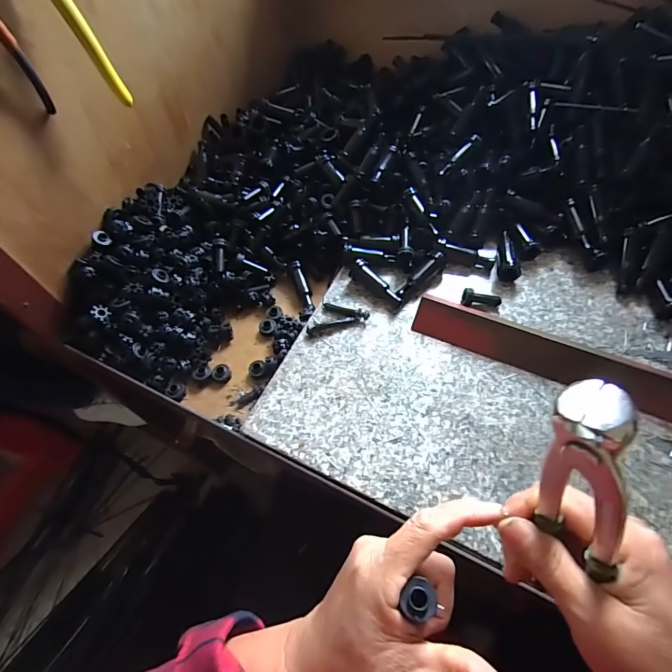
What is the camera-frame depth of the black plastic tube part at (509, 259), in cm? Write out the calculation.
Opposite edges: (506, 230), (506, 283)
Real span across the view ≈ 5.8 cm
Apparent span = 283 - 230 = 53 px
Focal length ≈ 390 px
Depth = focal length · real span / apparent span = 390 · 5.8 / 53 = 42.7 cm
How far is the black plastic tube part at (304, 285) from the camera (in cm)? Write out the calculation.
Opposite edges: (294, 261), (310, 311)
Real span across the view ≈ 6.1 cm
Apparent span = √((310 - 294)² + (311 - 261)²) = 52 px
Depth = focal length · real span / apparent span = 390 · 6.1 / 52 = 45.8 cm
